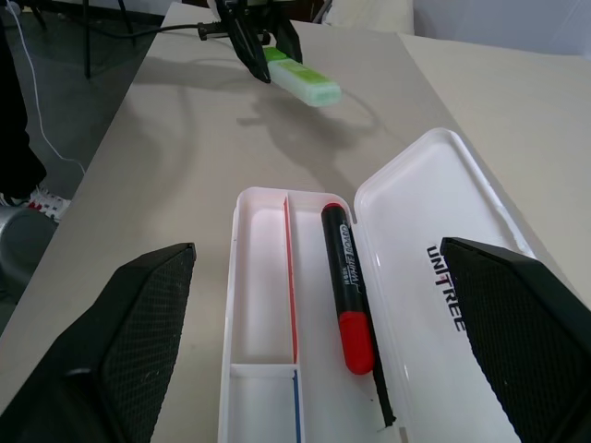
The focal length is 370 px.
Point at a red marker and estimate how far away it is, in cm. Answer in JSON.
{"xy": [348, 287], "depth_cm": 23.2}
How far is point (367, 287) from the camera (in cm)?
23.9
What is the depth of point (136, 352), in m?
0.064
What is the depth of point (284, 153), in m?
0.338
